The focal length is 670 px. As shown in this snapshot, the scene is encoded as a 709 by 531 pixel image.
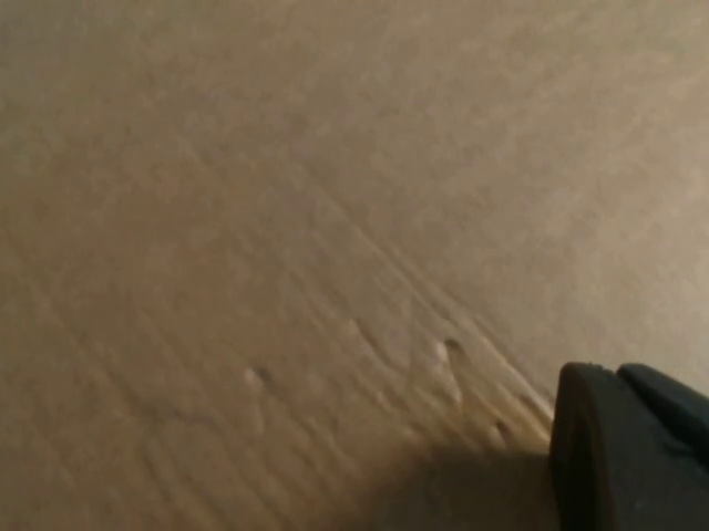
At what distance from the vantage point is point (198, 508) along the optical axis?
8.6 centimetres

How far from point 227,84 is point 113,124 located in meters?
0.021

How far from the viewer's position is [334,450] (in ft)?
0.304

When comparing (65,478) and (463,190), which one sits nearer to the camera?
(65,478)

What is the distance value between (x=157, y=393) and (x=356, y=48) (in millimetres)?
77

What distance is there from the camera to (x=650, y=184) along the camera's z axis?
129mm

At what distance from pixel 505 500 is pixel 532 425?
0.012 metres

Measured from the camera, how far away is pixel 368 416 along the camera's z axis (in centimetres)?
9.6

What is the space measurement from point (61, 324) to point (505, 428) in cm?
6.5

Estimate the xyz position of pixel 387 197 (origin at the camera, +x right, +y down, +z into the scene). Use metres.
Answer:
(0.007, -0.013, 0.115)

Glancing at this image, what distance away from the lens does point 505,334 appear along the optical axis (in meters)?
0.107

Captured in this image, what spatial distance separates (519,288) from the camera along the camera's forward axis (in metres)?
0.112

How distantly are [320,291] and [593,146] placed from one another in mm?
64

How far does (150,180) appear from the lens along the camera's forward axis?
10.8 centimetres

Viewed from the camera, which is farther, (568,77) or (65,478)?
(568,77)

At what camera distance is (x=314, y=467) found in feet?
0.299

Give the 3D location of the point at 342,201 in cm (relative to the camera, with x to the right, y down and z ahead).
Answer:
(-0.1, -1.2, 11.3)

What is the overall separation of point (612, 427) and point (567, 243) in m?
0.041

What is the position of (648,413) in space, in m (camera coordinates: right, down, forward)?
(0.039, 0.018, 0.088)

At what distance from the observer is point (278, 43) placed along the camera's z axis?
0.421 ft

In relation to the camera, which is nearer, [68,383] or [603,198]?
[68,383]
